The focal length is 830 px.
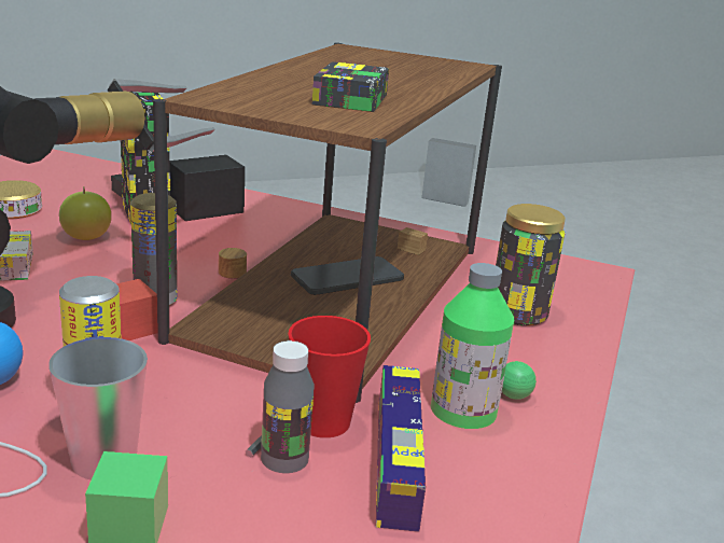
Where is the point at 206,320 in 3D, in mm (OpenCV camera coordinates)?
(-182, 57, 962)

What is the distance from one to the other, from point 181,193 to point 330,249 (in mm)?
257

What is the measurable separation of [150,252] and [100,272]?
15.3cm

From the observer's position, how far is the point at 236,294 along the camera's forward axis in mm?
1030

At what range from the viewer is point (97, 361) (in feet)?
2.393

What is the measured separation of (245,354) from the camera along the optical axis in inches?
35.41

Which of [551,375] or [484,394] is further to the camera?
[551,375]

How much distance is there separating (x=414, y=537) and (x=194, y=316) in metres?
0.408

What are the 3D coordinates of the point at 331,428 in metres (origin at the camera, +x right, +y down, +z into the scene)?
(-0.029, 0.149, 0.790)

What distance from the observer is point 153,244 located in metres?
0.961

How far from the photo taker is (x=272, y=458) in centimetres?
73.8

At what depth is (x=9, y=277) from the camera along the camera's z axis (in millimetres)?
1035

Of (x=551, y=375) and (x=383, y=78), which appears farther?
(x=551, y=375)

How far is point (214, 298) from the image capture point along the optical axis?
1014mm

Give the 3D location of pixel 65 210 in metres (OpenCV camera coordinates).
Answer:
(-0.412, -0.085, 1.137)

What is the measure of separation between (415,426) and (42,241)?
2.197ft

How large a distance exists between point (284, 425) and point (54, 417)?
237 millimetres

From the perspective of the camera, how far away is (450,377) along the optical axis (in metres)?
0.817

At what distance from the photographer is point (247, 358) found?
35.25 inches

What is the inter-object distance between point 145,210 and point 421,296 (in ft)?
1.189
